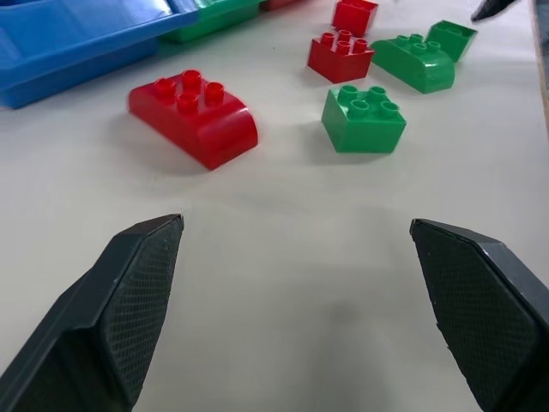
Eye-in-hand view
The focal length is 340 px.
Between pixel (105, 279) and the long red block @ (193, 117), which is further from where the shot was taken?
The long red block @ (193, 117).

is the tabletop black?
No, it's whitish.

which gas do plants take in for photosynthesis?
carbon dioxide

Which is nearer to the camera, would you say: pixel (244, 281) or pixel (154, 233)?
Pixel (154, 233).

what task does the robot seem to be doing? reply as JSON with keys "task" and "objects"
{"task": "probably sorting toy bricks by colour into trays", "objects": ["toy bricks", "trays"]}

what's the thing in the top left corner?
It's a blue plastic tray or bin.

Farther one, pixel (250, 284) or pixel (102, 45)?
Pixel (102, 45).

